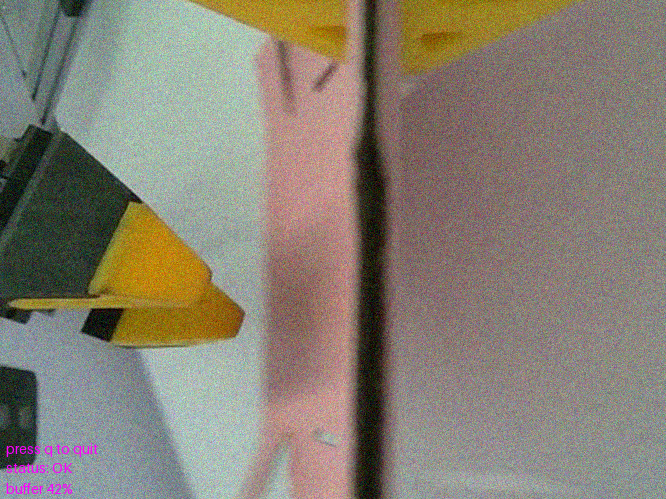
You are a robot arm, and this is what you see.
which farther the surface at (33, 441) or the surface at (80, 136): surface at (80, 136)
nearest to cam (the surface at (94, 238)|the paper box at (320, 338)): surface at (94, 238)
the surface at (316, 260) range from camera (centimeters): 27.5
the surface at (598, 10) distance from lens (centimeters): 19.3
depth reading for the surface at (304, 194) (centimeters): 28.7
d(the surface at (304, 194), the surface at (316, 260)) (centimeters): 3.2
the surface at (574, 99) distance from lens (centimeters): 20.7
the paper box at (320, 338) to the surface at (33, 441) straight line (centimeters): 13.2
